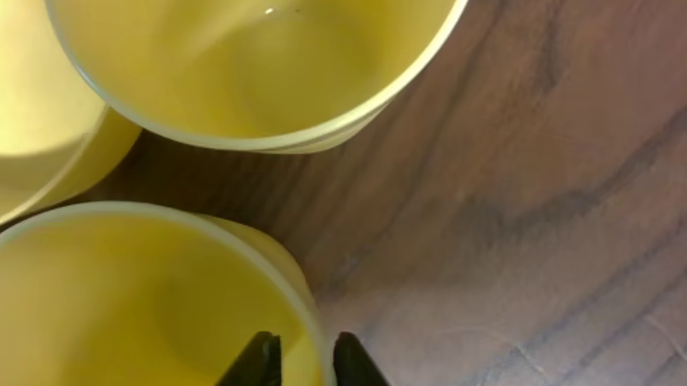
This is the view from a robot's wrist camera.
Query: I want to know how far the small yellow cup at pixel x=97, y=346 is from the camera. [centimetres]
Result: 12.4 cm
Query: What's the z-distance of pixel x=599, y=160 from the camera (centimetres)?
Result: 15.3 cm
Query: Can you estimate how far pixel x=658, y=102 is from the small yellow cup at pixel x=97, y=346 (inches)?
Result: 7.4 in
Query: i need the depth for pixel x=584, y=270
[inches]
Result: 6.0 in
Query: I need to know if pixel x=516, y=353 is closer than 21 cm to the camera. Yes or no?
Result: yes
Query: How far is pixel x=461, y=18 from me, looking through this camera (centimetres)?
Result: 15.7 cm
